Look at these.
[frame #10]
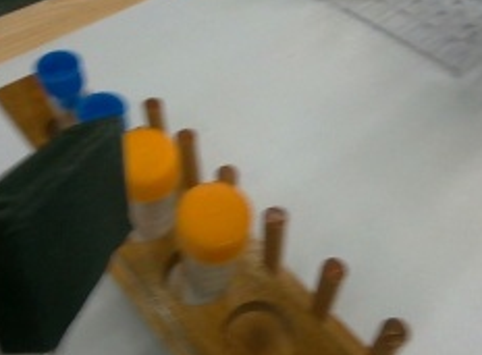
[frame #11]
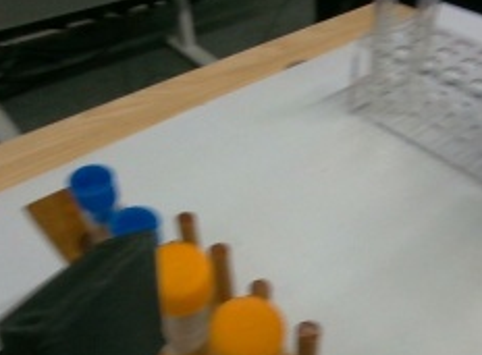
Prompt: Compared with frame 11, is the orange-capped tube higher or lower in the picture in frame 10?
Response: Higher

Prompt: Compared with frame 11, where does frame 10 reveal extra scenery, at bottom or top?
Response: Bottom

